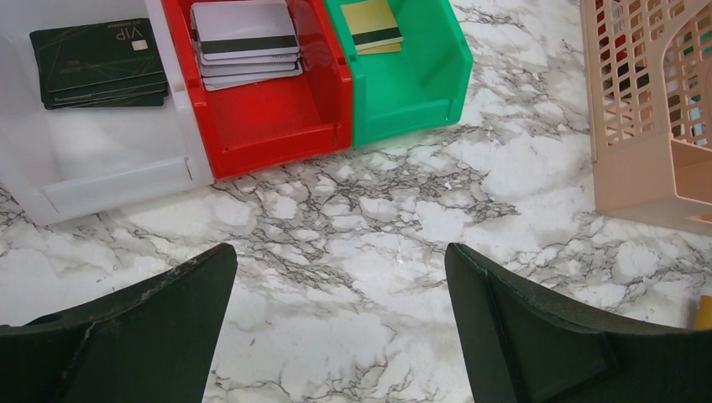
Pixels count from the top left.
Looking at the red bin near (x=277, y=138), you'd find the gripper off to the right in this shot.
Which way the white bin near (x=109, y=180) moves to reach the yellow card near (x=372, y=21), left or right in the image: right.
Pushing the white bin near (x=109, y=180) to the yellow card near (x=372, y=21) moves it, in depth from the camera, farther
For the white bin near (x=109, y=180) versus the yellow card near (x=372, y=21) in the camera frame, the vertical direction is down.
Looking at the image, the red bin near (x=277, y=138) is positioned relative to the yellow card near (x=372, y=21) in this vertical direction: down.
